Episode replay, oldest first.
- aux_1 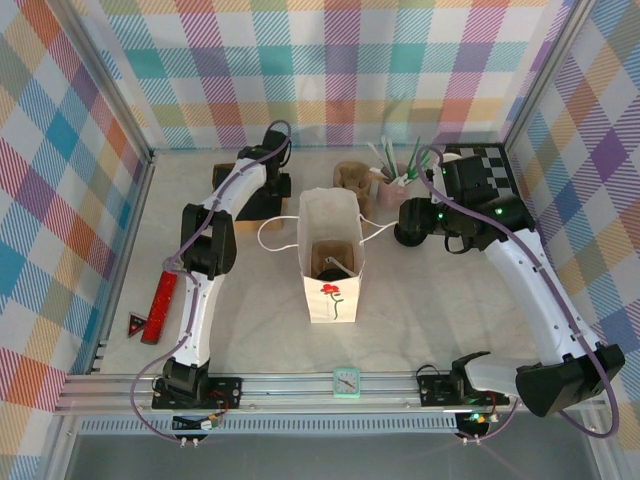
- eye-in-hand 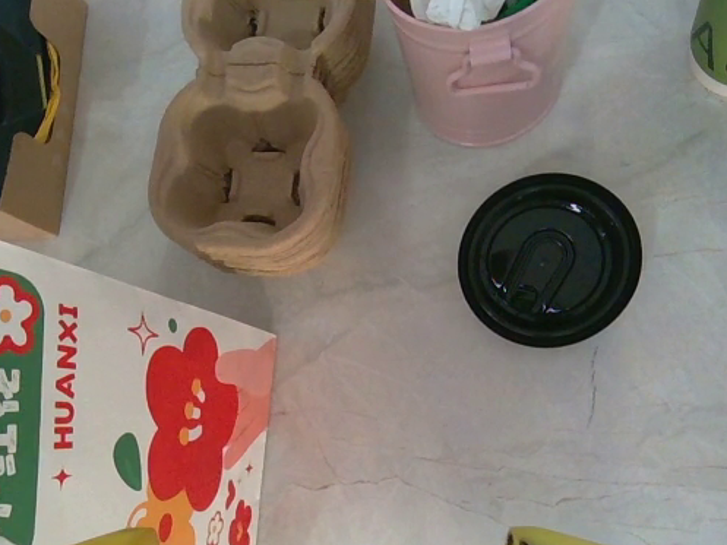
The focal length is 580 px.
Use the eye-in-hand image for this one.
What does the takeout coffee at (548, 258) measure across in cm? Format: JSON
{"result_cm": 9.0}

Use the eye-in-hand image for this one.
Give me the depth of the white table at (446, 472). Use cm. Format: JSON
{"result_cm": 33.9}

